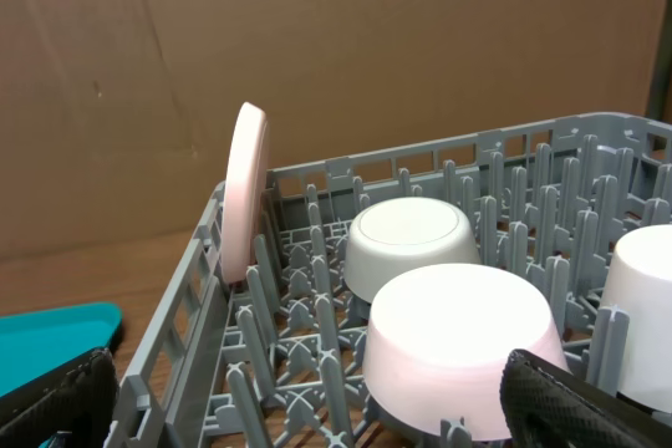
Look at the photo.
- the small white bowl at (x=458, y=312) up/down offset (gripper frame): 68 millimeters down
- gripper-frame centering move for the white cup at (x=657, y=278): 176 millimeters right, then 38 millimeters down
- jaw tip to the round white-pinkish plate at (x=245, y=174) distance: 255 millimeters
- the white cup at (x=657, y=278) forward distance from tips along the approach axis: 101 millimeters
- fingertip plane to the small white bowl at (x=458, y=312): 112 millimeters
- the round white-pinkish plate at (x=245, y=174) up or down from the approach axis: down
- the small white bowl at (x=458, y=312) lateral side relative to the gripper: right
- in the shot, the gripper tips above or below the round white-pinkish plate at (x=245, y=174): below
